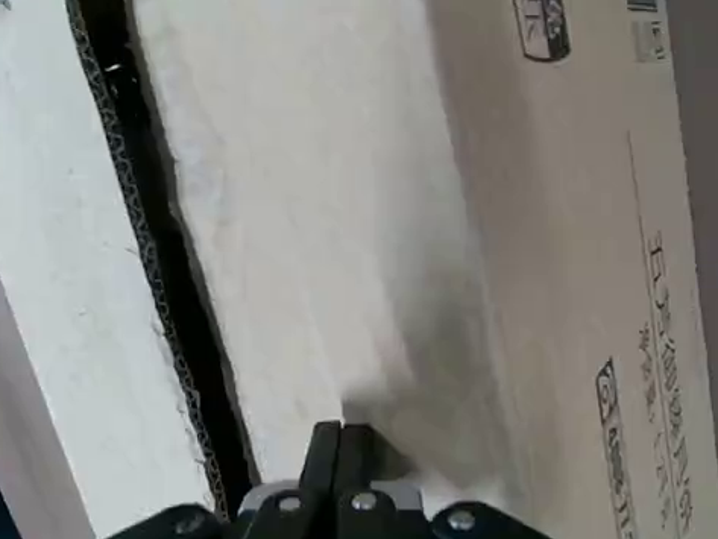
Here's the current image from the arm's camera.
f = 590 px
<question>Can you measure the spot at pixel (61, 403) to the spot at pixel (422, 44)? Give it in mm. Tell me briefly.</question>
<answer>I get 191 millimeters.</answer>
<question>How far into the scene is the spot at pixel (574, 469), counting from the camera? Give it in mm. Tell me briefly.</question>
<answer>I'd estimate 152 millimeters.</answer>
<question>i need the depth for the spot at pixel (61, 403)
Give it in mm. Tell me briefly.</question>
<answer>It's about 223 millimeters away.</answer>
<question>what is distance of the spot at pixel (422, 44) to the camera
Give it in mm. Tell me briefly.</question>
<answer>It's about 109 millimeters away.</answer>
<question>Q: distance between the spot at pixel (506, 138) and the spot at pixel (574, 469)? Give it in mm. Tell me briefly.</question>
<answer>Around 87 millimeters, point to point.</answer>
<question>Which is nearer to the camera, would you say: the spot at pixel (254, 527) or the spot at pixel (506, 138)? Tell me briefly.</question>
<answer>The spot at pixel (254, 527).</answer>
<question>How far back from the lens is the spot at pixel (362, 222)? Give it in mm. Tell me briefly.</question>
<answer>Approximately 130 millimeters.</answer>
<question>Please report the distance between the lens and the spot at pixel (513, 181). Give it in mm. Tell me briefly.</question>
<answer>I'd say 129 millimeters.</answer>
